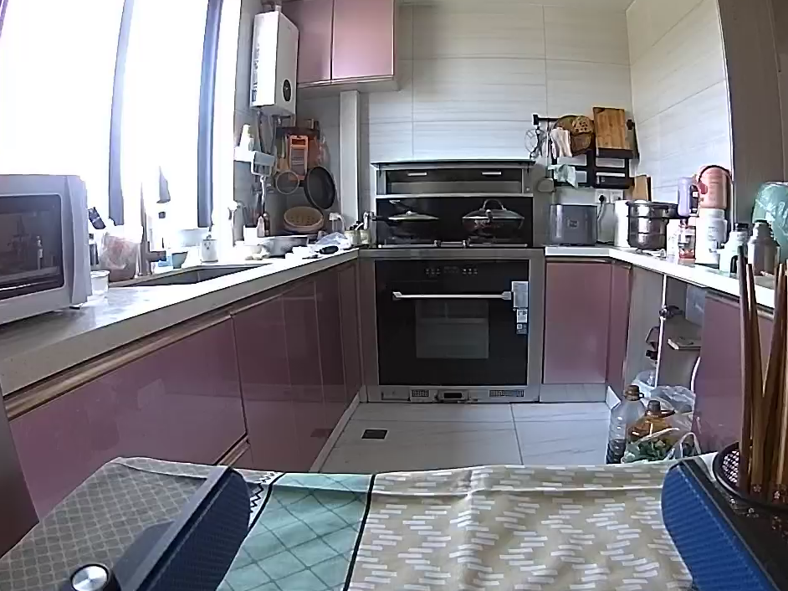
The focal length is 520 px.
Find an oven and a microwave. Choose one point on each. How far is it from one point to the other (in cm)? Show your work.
Oven: at (457, 322), depth ≈ 256.3 cm
Microwave: at (34, 217), depth ≈ 65.5 cm
Gap in the image plane ≈ 76.3 cm
Depth gap = 256.3 − 65.5 = 190.8 cm
Total distance = √(gap in the image plane² + depth gap²) = √(76.3² + 190.8²) = 205.5 cm
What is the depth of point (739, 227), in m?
1.702
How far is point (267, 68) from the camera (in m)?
2.288
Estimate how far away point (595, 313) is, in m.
2.531
